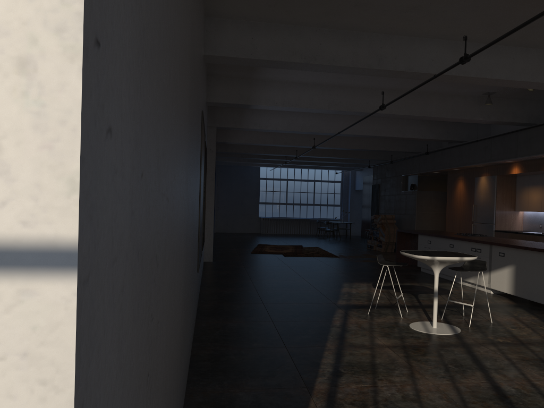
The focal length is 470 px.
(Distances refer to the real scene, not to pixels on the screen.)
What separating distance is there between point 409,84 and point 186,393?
7588 millimetres

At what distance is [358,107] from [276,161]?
40.7 ft

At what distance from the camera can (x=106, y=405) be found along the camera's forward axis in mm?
784

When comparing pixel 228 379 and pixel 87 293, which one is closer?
pixel 87 293

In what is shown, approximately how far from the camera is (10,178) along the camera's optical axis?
574mm

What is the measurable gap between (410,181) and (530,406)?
43.2 ft

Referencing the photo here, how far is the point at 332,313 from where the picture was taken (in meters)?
6.59

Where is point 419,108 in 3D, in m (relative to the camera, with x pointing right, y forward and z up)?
(2.67, 9.86, 2.21)

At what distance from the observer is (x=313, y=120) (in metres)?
12.4

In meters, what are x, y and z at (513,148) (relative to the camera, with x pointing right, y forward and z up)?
(4.99, 10.60, 1.48)

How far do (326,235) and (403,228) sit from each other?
742 cm

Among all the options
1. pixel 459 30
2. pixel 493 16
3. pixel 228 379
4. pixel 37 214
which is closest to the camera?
pixel 37 214

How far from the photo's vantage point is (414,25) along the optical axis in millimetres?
6334

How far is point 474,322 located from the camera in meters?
6.35

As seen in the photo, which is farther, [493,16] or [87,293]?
[493,16]

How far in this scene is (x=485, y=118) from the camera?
398 inches

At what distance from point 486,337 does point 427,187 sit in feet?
35.3

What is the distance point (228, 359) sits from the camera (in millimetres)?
4492

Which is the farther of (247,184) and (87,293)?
(247,184)

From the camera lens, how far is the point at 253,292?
8027 mm

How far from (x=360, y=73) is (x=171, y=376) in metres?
5.70

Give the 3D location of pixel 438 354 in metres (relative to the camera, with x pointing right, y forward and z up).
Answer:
(1.51, 4.88, -1.45)

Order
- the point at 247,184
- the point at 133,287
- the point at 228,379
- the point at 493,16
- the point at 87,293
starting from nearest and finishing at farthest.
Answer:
the point at 87,293, the point at 133,287, the point at 228,379, the point at 493,16, the point at 247,184
